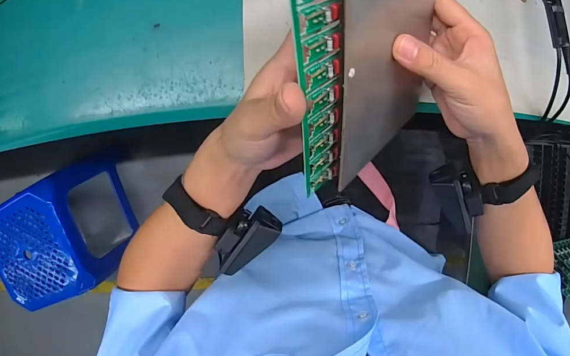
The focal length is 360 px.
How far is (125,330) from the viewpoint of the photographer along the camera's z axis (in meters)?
0.27

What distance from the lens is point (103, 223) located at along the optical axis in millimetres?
1075

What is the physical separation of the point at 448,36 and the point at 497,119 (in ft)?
0.26

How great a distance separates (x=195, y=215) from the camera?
0.30m

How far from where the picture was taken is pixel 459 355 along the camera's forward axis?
23.3 cm

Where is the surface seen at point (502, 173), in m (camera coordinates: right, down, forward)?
(0.192, -0.009, 0.271)

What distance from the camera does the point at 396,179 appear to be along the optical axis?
0.51 meters

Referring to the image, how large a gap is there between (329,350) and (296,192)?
0.27m

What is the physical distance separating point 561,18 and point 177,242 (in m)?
0.46

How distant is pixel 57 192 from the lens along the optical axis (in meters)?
0.64

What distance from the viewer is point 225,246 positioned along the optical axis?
1.023 ft

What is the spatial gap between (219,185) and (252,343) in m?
0.13

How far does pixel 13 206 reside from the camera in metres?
0.59

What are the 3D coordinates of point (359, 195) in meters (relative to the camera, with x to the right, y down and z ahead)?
(0.108, 0.025, 0.507)

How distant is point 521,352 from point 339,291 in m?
0.19

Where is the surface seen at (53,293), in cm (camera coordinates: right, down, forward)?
(-51.2, 24.1, 62.6)

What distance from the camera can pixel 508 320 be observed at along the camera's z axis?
0.867 ft

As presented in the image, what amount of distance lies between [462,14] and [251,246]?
268 mm
